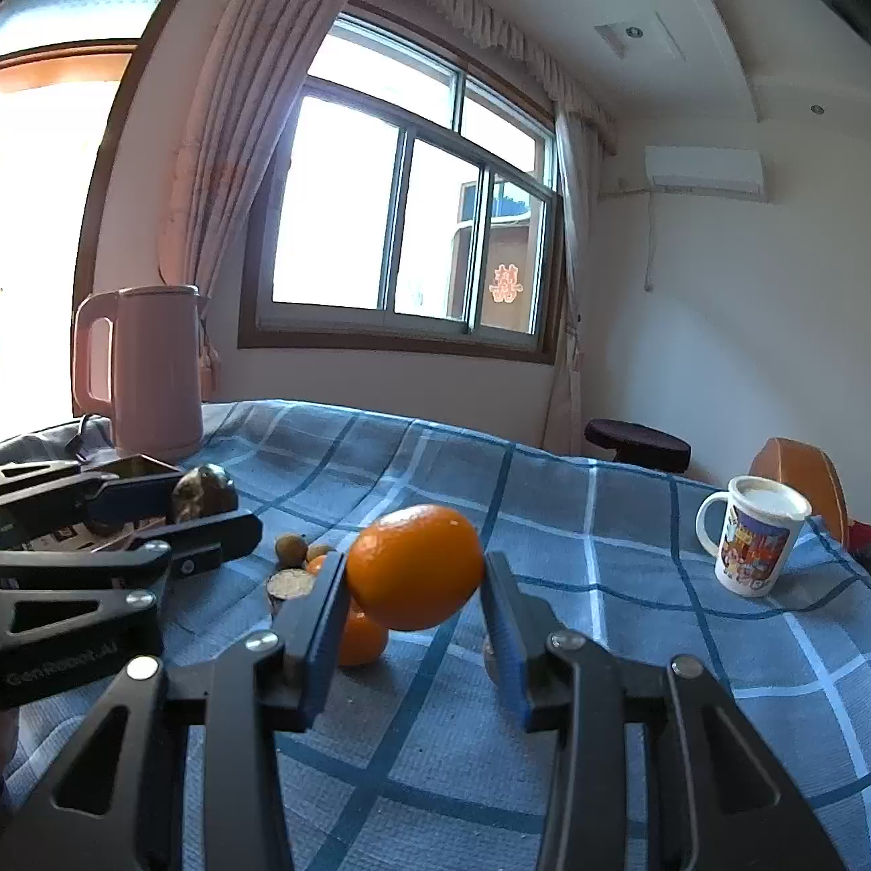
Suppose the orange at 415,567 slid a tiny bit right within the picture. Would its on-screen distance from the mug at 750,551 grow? no
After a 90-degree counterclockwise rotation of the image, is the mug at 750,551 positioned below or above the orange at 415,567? above
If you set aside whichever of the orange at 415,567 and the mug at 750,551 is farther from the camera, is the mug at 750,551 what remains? no
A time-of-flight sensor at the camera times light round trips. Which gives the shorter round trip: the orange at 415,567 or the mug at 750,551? the orange
